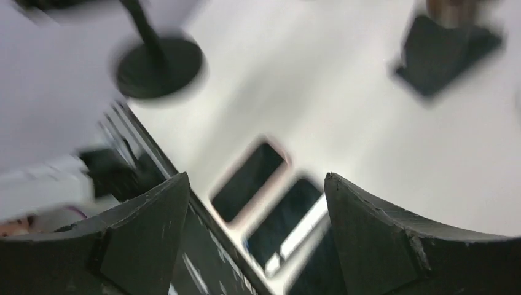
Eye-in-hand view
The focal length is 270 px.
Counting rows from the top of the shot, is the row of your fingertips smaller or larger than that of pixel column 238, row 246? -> Smaller.
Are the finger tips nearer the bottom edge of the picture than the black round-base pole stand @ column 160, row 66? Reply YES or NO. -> YES.
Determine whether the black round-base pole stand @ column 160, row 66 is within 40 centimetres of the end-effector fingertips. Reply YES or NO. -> YES.
